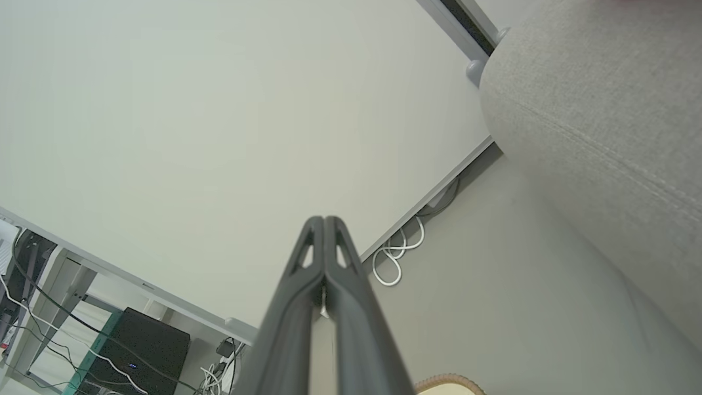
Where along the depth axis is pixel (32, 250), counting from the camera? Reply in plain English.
Along the camera's viewing axis, pixel (32, 250) is 90.4 cm out.

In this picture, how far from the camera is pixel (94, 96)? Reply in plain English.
The z-distance from the camera to pixel (94, 96) is 62.1 cm.

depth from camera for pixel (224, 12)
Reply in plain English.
The z-distance from the camera to pixel (224, 12) is 58.7 cm.

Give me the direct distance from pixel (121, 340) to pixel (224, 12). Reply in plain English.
The distance separating pixel (121, 340) and pixel (224, 12) is roughly 202.4 cm.

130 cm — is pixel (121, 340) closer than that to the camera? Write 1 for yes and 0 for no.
0

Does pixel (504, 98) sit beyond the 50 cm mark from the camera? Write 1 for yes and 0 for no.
0

